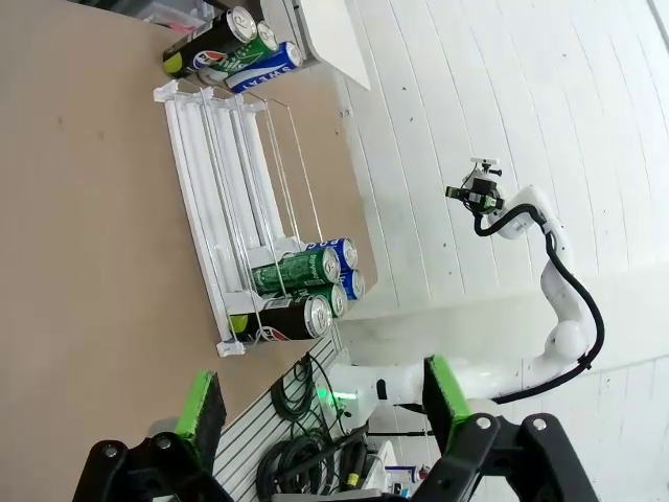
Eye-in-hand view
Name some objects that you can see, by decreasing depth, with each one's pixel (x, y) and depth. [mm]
1. blue soda can: [352, 281]; 594 mm
2. blue soda can: [345, 248]; 586 mm
3. white can rack: [221, 165]; 547 mm
4. blue soda can: [287, 56]; 537 mm
5. green soda can: [336, 295]; 529 mm
6. green soda can: [321, 266]; 512 mm
7. green soda can: [264, 44]; 477 mm
8. black soda can: [305, 317]; 448 mm
9. black soda can: [211, 43]; 427 mm

